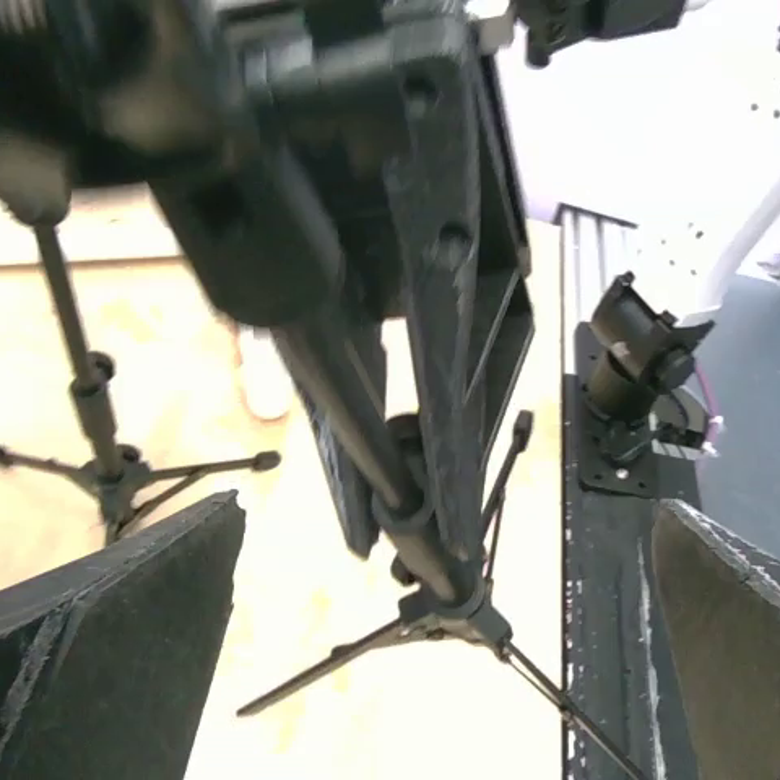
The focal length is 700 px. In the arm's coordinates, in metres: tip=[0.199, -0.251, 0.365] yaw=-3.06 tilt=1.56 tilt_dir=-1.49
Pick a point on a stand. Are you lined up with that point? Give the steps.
Stand: at (112, 475)
Going straight down, the gripper lands: below the picture
Gap right in the picture: about -0.168 m
Gap up in the picture: about 0.164 m
Picture right, in the arm's axes = (cos(yaw), sin(yaw)) = (cos(-3.06), sin(-3.06)) = (-0.997, -0.082)
Picture up, in the arm's axes = (-sin(yaw), cos(yaw)) = (0.082, -0.997)
Move = gap right * picture right + gap up * picture up = -0.168 * (-0.997, -0.082) + 0.164 * (0.082, -0.997) = (0.181, -0.150) m
Target = tip + move = (0.199, -0.251) + (0.181, -0.150) = (0.380, -0.401) m
Length of the move = sqrt(0.181^2 + (-0.150)^2) = 0.235 m
Lined up (within 0.02 m)? 0.235 >= 0.02, so no
